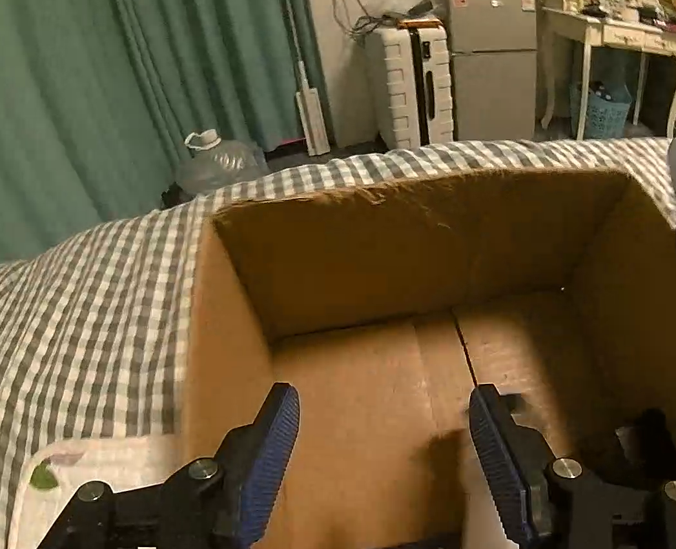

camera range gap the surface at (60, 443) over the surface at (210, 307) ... 66mm.
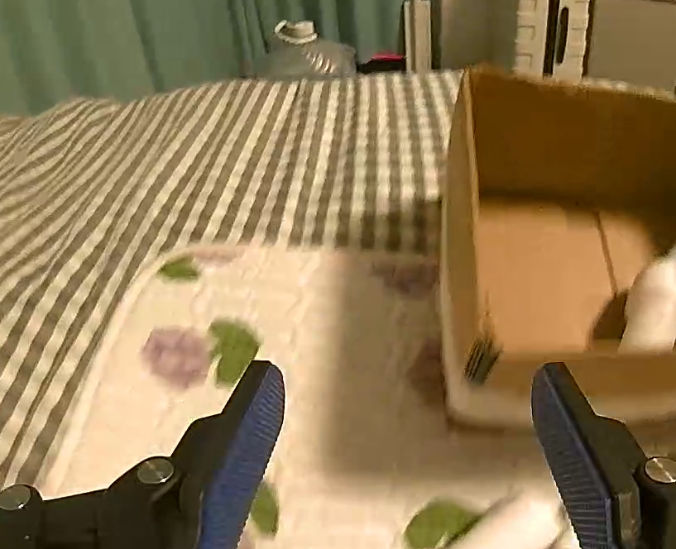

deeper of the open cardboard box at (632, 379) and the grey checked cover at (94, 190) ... The grey checked cover.
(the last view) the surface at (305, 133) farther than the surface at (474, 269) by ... 254mm.
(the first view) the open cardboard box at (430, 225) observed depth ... 188mm.
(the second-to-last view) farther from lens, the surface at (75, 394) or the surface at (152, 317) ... The surface at (152, 317).
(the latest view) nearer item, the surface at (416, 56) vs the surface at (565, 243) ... The surface at (565, 243).
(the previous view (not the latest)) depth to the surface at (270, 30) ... 1674mm.
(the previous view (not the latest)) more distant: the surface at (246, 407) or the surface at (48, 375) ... The surface at (48, 375).
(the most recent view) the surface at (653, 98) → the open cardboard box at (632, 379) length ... 201mm.
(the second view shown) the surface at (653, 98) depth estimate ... 277mm.
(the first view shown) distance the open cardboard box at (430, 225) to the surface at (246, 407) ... 120mm.
